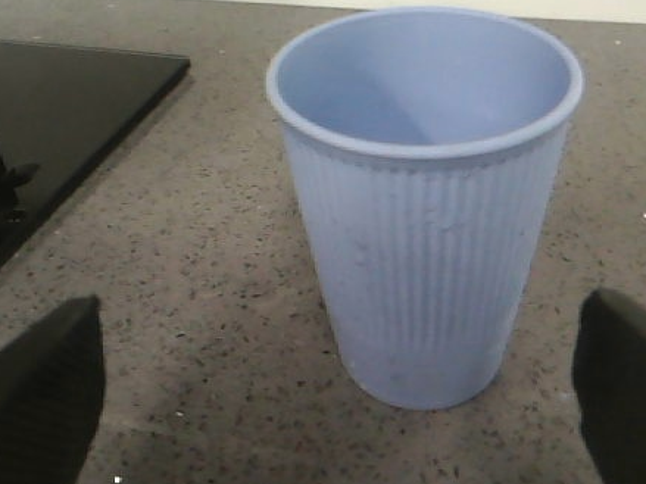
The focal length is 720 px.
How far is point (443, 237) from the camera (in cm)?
17.6
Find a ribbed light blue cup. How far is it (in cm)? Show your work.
Location: (426, 114)
Opposite edges: (343, 359), (446, 7)
Size in pixels = √((446 - 343)² + (359 - 7)²) = 367 px
Real size ≈ 11.7 cm
Distance = focal length · real size / size in pixels = 720 · 11.7 / 367 = 23.0 cm
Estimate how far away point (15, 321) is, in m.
0.270
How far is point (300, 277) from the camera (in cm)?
28.3
